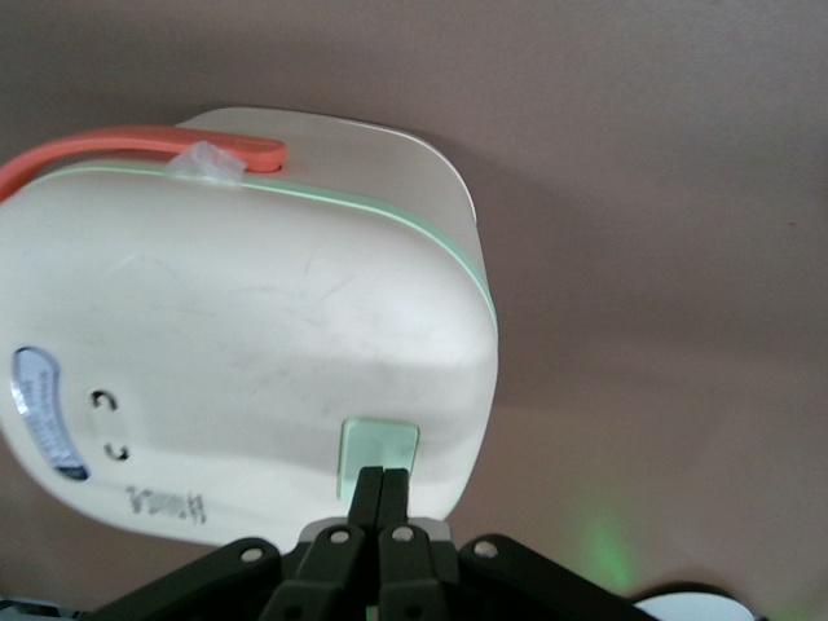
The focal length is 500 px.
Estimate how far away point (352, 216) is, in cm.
15.5
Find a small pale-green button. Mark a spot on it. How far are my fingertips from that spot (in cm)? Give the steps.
Where the fingertips would meet: at (388, 482), depth ≈ 15.5 cm
Small pale-green button: at (371, 443), depth ≈ 17.0 cm
Ahead = object depth − fingertip depth = 17.0 − 15.5 = 1.5 cm
Right of the fingertips ≈ -0.7 cm
Down from the fingertips ≈ -0.9 cm
Distance = √(ahead² + right² + down²) = √(1.5² + (-0.7)² + (-0.9)²) = 1.9 cm
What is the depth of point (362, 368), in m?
0.15
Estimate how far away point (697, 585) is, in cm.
51.0
